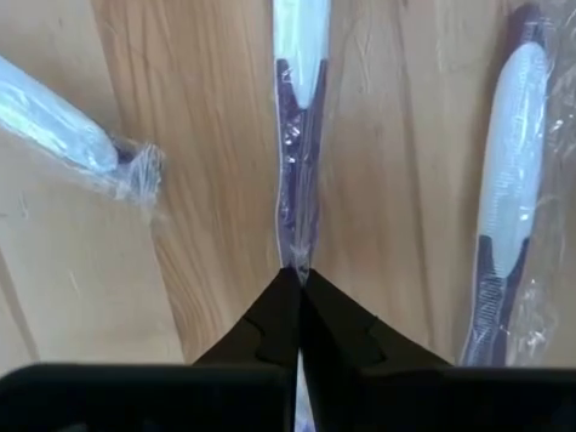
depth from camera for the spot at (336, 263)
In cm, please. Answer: Its depth is about 12 cm.
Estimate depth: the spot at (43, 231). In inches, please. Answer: It's about 4 in away.
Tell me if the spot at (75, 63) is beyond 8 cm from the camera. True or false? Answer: True.
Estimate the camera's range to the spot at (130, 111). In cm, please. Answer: 10 cm from the camera.
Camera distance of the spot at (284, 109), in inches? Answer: The depth is 4 in.
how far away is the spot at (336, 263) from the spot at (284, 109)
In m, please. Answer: Roughly 0.05 m.
